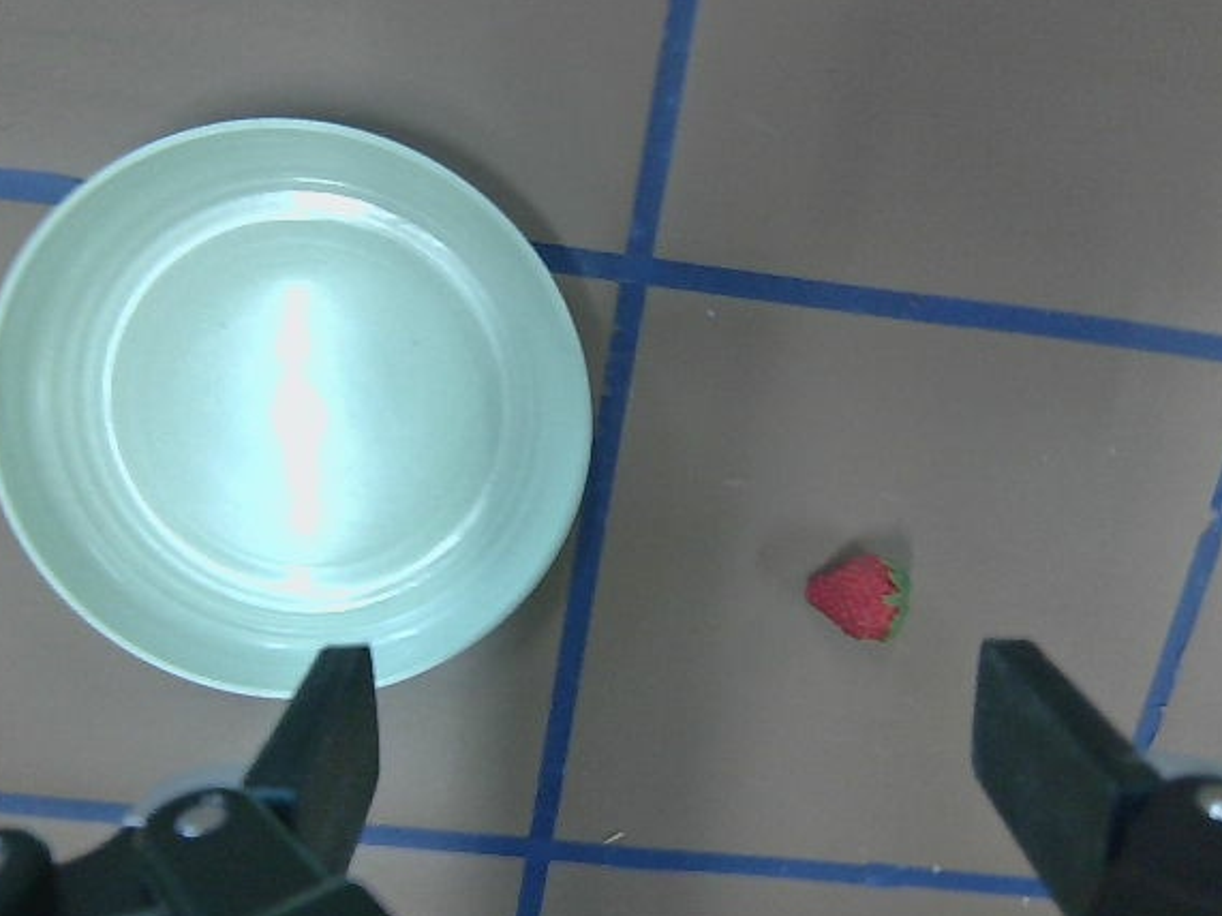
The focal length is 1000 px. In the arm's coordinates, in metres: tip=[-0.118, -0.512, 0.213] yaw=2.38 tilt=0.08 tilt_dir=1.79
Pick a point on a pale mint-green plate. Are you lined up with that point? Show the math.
Pale mint-green plate: at (287, 422)
Going straight down, the gripper lands at: (608, 394)
Gap right in the picture ≈ -0.113 m
Gap up in the picture ≈ -0.005 m
Picture right, in the arm's axes = (cos(yaw), sin(yaw)) = (cos(2.38), sin(2.38)) = (-0.724, 0.690)
Picture up, in the arm's axes = (-sin(yaw), cos(yaw)) = (-0.690, -0.724)
Move = gap right · picture right + gap up · picture up = -0.113 · (-0.724, 0.690) + (-0.005) · (-0.690, -0.724) = (0.085, -0.074) m
Target = tip + move = (-0.118, -0.512) + (0.085, -0.074) = (-0.033, -0.586) m
Distance to move = √(0.085² + (-0.074)²) = 0.113 m
Lined up (within 0.02 m)? 0.113 ≥ 0.02, so no
